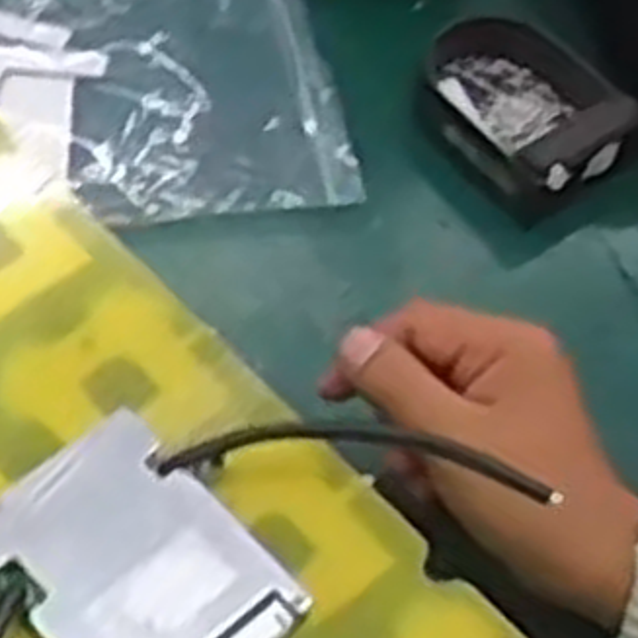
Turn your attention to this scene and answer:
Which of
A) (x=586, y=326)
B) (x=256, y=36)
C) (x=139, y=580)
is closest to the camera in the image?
(x=139, y=580)

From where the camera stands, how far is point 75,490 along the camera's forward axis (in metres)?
0.42

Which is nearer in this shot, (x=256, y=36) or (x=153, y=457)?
(x=153, y=457)

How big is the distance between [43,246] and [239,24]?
297mm

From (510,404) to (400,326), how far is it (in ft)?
0.16

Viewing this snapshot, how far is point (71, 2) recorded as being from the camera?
2.407 feet

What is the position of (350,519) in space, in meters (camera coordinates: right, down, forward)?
(0.009, 0.057, 0.443)

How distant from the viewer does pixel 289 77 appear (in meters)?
0.72

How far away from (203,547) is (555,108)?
0.38 metres

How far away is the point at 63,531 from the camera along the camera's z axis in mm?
417

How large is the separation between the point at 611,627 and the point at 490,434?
8.2 centimetres

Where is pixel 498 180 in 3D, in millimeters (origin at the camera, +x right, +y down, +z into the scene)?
(81, -63, 685)

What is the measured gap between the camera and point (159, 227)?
65.7 centimetres

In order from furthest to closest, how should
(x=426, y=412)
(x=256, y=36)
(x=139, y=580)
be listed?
(x=256, y=36) → (x=426, y=412) → (x=139, y=580)

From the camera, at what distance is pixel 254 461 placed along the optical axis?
448mm

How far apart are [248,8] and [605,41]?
175 mm

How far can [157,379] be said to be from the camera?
0.46m

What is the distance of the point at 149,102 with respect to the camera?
689 mm

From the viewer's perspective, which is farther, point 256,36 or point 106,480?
point 256,36

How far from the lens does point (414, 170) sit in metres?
0.69

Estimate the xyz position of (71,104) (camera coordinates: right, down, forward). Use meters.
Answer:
(-0.114, -0.099, 0.687)

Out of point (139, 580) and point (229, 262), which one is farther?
point (229, 262)

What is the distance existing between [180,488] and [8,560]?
0.167ft
